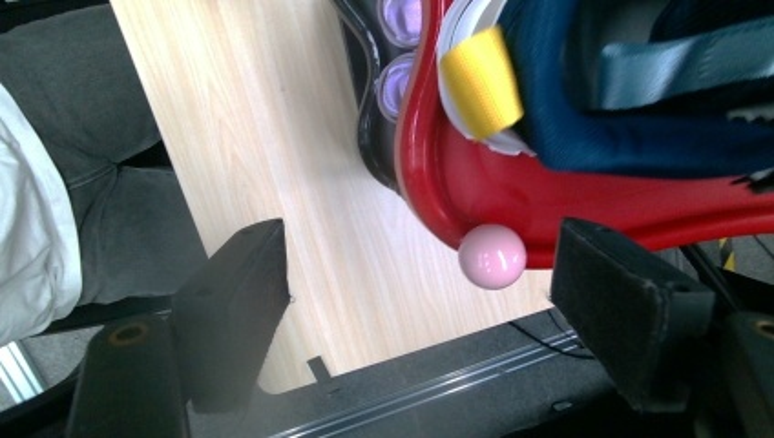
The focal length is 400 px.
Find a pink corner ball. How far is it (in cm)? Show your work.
Position in the image: (491, 256)
Edge pixels: (459, 257), (526, 257)
Size in pixels = 526 - 459 = 67 px
Real size ≈ 3.0 cm
Distance from the camera = focal length · real size / size in pixels = 400 · 3.0 / 67 = 17.9 cm
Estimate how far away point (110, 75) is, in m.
0.522
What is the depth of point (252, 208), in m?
0.499
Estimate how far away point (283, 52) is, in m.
0.460
